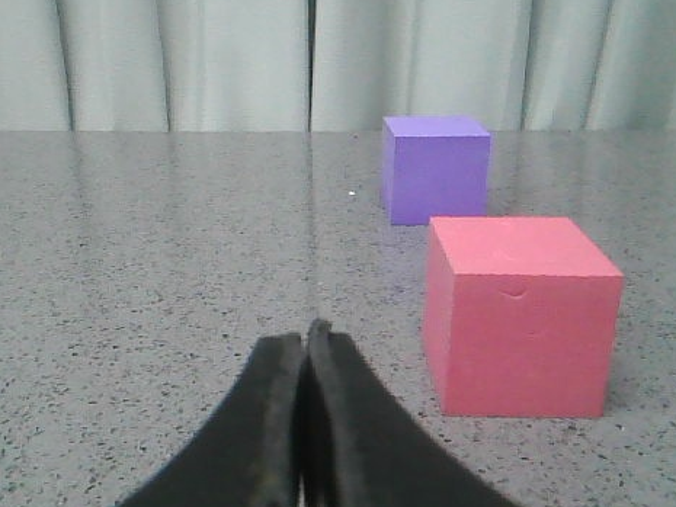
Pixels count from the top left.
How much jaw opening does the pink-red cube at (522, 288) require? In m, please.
approximately 0.074 meters
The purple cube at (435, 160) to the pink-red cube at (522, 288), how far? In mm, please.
approximately 208 millimeters
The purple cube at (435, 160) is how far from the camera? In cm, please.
approximately 44.9 centimeters
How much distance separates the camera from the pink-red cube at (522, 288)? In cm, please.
approximately 25.0 centimeters
